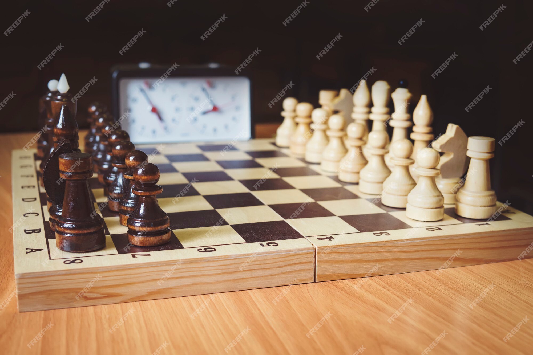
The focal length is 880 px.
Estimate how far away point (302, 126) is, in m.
0.863
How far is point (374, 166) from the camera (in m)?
0.697
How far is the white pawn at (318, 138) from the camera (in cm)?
81.6
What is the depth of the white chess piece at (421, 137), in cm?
68.7
